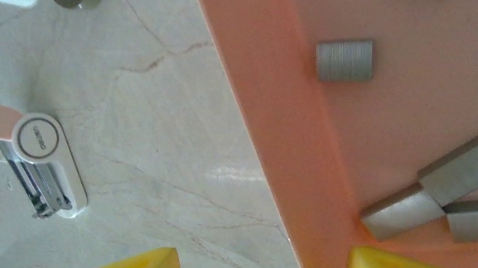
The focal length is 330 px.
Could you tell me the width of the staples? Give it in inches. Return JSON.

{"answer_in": 0.7}

